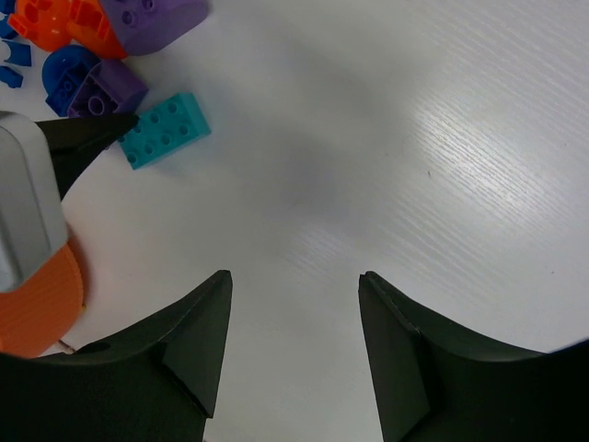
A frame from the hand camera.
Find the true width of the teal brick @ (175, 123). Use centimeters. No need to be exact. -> roughly 3cm
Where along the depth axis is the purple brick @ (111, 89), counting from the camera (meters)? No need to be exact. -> roughly 0.25m
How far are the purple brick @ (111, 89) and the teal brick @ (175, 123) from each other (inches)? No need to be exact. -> roughly 2in
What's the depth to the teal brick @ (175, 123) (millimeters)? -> roughly 250mm
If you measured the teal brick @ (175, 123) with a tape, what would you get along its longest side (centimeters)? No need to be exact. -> roughly 7cm
